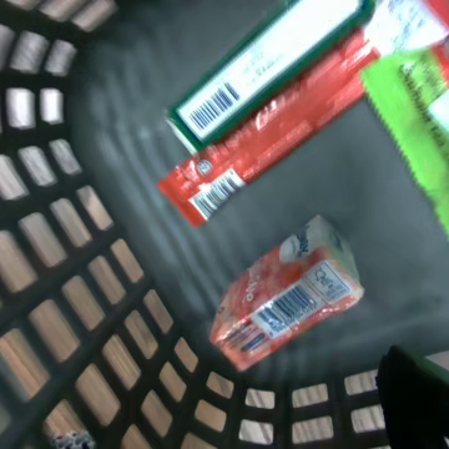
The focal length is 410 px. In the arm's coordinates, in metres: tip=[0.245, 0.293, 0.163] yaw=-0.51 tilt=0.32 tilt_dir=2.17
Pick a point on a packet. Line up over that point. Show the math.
Packet: at (297, 287)
Spot straight below the gripper: (252, 209)
Offset right in the image ≈ 0.027 m
Offset up in the image ≈ -0.020 m
Image right, in the arm's axes = (cos(yaw), sin(yaw)) = (cos(-0.51), sin(-0.51)) = (0.873, -0.488)
Image up, in the arm's axes = (-sin(yaw), cos(yaw)) = (0.488, 0.873)
Move = offset right × image right + offset up × image up = 0.027 × (0.873, -0.488) + (-0.020) × (0.488, 0.873) = (0.014, -0.031) m
New position = tip + move = (0.245, 0.293) + (0.014, -0.031) = (0.259, 0.262) m
Length of the move = √(0.014² + (-0.031)²) = 0.034 m
Lined up already (within 0.02 m)? 0.034 ≥ 0.02, so no
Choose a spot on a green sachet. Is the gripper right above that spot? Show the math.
Green sachet: at (408, 79)
Spot straight below the gripper: (252, 209)
Offset right in the image ≈ 0.067 m
Offset up in the image ≈ 0.068 m
Image right, in the arm's axes = (cos(yaw), sin(yaw)) = (cos(-0.51), sin(-0.51)) = (0.873, -0.488)
Image up, in the arm's axes = (-sin(yaw), cos(yaw)) = (0.488, 0.873)
Move = offset right × image right + offset up × image up = 0.067 × (0.873, -0.488) + 0.068 × (0.488, 0.873) = (0.092, 0.027) m
New position = tip + move = (0.245, 0.293) + (0.092, 0.027) = (0.337, 0.320) m
Length of the move = √(0.092² + 0.027²) = 0.096 m
Lined up (within 0.02 m)? 0.096 ≥ 0.02, so no
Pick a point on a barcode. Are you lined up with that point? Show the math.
Barcode: at (208, 200)
Spot straight below the gripper: (252, 209)
Offset right in the image ≈ -0.024 m
Offset up in the image ≈ 0.004 m
Image right, in the arm's axes = (cos(yaw), sin(yaw)) = (cos(-0.51), sin(-0.51)) = (0.873, -0.488)
Image up, in the arm's axes = (-sin(yaw), cos(yaw)) = (0.488, 0.873)
Move = offset right × image right + offset up × image up = -0.024 × (0.873, -0.488) + 0.004 × (0.488, 0.873) = (-0.019, 0.015) m
New position = tip + move = (0.245, 0.293) + (-0.019, 0.015) = (0.226, 0.308) m
Length of the move = √((-0.019)² + 0.015²) = 0.024 m
Lined up (within 0.02 m)? 0.024 ≥ 0.02, so no
